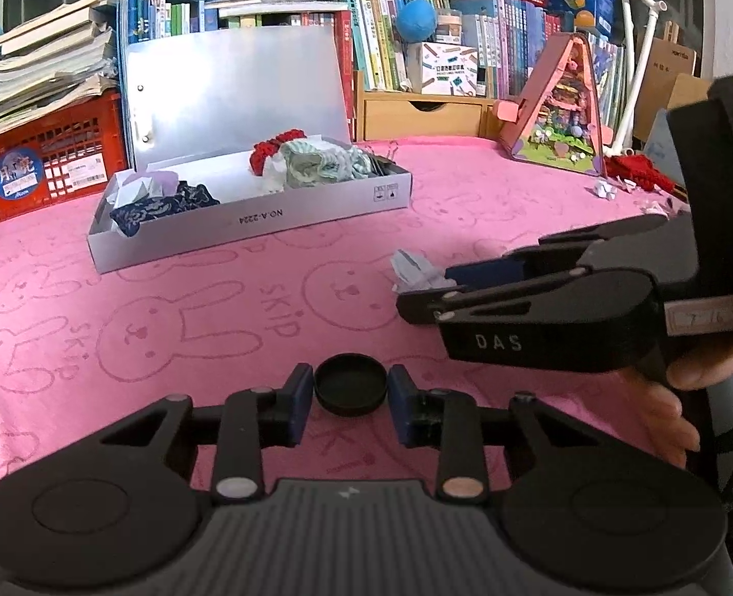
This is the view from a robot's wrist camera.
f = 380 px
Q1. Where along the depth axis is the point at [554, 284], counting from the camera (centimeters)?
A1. 14.2

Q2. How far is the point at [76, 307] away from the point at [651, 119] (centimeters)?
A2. 105.4

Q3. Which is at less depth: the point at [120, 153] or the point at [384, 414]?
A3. point at [384, 414]

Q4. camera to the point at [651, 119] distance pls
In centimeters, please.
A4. 63.3

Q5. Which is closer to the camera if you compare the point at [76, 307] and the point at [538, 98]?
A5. point at [76, 307]

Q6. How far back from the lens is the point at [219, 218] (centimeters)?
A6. 28.6

